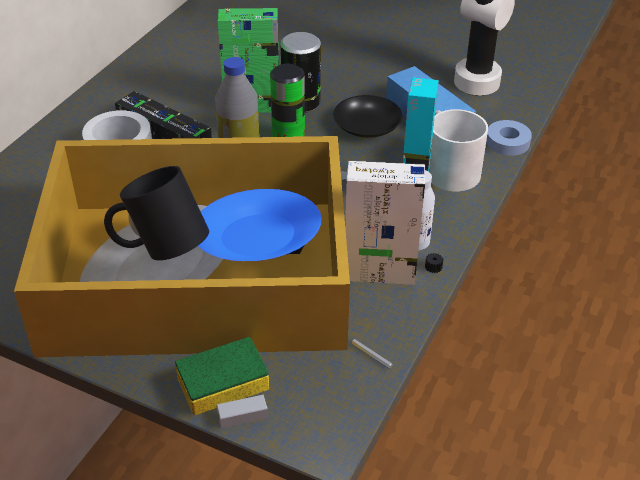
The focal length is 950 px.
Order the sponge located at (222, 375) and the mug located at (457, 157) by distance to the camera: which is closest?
The sponge.
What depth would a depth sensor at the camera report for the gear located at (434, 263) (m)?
About 1.32 m.
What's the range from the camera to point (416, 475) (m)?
About 2.06 m.
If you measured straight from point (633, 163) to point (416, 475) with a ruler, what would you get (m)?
About 1.33 m.
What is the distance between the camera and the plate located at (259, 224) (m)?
About 1.28 m.
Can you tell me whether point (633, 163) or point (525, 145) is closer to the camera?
Point (525, 145).
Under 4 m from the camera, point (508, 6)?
Yes.
